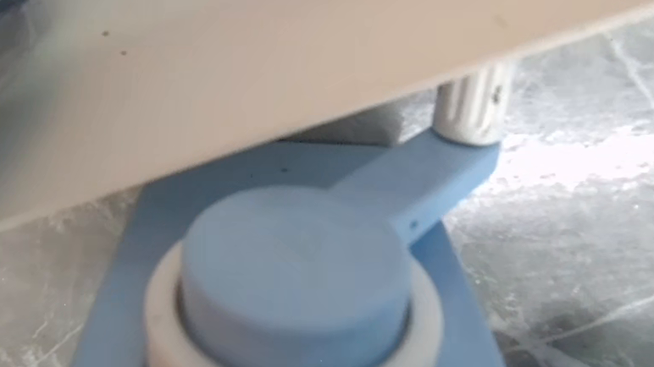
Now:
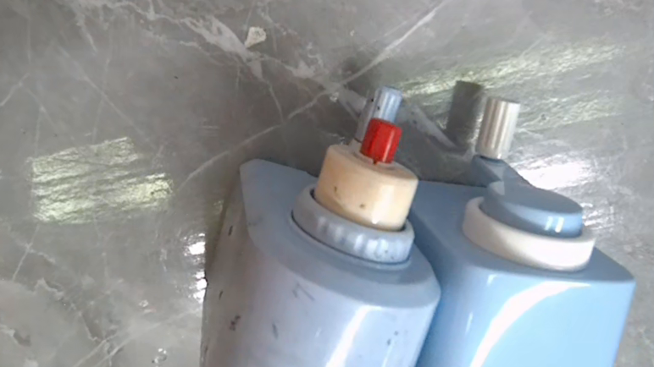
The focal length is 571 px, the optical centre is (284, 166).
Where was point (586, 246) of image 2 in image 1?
out of view
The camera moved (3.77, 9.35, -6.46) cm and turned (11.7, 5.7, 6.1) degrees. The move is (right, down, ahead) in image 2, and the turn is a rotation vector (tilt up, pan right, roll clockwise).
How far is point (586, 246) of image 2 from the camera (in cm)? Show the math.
In image 1: out of view, so can't triangulate
Depth ~ 15.4 cm
